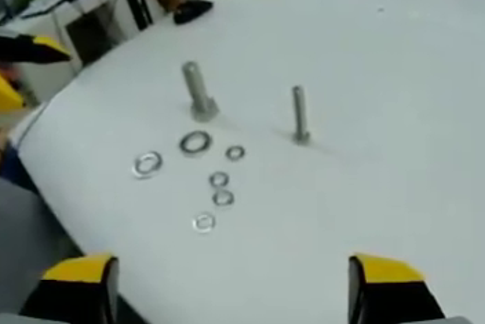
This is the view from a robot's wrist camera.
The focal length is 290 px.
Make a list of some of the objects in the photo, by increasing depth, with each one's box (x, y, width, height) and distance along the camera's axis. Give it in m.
metal washer: [193, 212, 23, 21], 0.238 m
metal washer: [214, 189, 20, 18], 0.253 m
metal washer: [208, 171, 22, 18], 0.269 m
silver metal bolt: [292, 85, 18, 60], 0.270 m
metal washer: [132, 152, 31, 27], 0.307 m
metal washer: [179, 131, 33, 25], 0.315 m
silver metal bolt: [182, 62, 37, 61], 0.334 m

